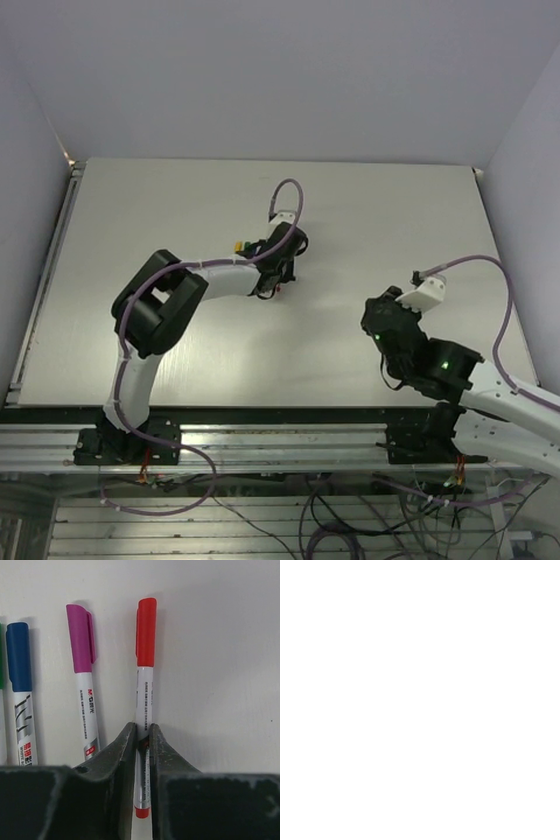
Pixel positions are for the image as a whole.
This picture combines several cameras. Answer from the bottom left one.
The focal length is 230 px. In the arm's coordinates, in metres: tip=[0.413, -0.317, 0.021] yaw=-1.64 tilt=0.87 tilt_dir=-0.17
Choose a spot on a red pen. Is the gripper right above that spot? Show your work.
Red pen: at (144, 701)
Where the gripper would land: (154, 729)
Gap right in the image ≈ -0.008 m
Gap up in the image ≈ 0.019 m
Image right, in the arm's axes = (cos(yaw), sin(yaw)) = (cos(-1.64), sin(-1.64)) = (-0.069, -0.998)
Image up, in the arm's axes = (-sin(yaw), cos(yaw)) = (0.998, -0.069)
Move = gap right · image right + gap up · image up = -0.008 · (-0.069, -0.998) + 0.019 · (0.998, -0.069) = (0.020, 0.007) m
New position = tip + move = (0.413, -0.317) + (0.020, 0.007) = (0.433, -0.310) m
Distance to move = √(0.020² + 0.007²) = 0.021 m
Lined up (within 0.02 m)? 0.021 ≥ 0.02, so no
